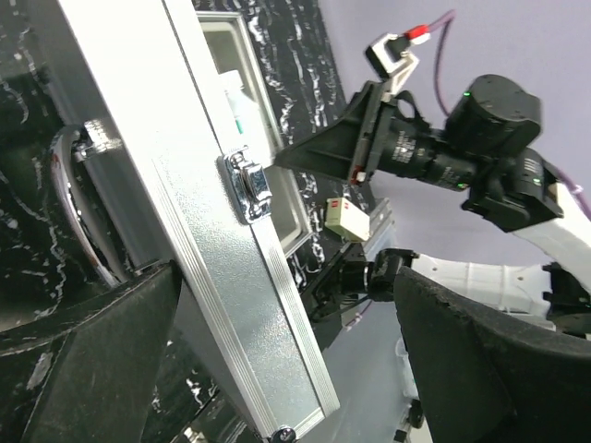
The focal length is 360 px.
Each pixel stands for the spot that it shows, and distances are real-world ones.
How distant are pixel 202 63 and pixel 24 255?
0.881 ft

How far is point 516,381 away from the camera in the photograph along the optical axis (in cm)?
6.7

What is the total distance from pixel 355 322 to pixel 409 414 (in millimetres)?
404

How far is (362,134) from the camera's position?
0.345 metres

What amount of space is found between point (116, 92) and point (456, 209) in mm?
830

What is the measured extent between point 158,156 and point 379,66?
0.307 m

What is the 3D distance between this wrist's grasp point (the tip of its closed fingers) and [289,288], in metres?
0.019

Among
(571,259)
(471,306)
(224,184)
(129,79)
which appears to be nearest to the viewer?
(471,306)

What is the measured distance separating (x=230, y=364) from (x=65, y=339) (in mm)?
85

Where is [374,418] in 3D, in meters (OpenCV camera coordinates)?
(0.188, 0.428, 0.790)

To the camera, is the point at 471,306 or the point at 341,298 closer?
the point at 471,306

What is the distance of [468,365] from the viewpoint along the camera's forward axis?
8.5 cm

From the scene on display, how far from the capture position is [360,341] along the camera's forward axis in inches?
29.91

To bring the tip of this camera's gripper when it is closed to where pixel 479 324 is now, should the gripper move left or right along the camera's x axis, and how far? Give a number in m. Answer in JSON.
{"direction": "right", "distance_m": 0.046}

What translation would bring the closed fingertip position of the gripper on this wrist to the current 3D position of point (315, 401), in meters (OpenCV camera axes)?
(0.015, 0.068, 0.027)

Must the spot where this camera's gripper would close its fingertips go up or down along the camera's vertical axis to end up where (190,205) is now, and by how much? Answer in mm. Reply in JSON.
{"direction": "up", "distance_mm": 26}

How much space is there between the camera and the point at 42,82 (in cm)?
32.2

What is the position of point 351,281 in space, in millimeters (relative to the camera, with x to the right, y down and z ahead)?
(115, 107, 667)

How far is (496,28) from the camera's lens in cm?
63.0

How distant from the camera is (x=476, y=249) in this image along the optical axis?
0.839m

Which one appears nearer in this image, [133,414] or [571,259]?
[133,414]

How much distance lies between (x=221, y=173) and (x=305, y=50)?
0.607m

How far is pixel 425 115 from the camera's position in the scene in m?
0.758

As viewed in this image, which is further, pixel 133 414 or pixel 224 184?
pixel 224 184

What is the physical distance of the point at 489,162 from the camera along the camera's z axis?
0.357 meters

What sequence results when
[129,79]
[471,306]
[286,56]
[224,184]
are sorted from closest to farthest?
[471,306] → [129,79] → [224,184] → [286,56]

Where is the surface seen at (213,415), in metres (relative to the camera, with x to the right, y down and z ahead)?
(-0.094, 0.239, 0.448)
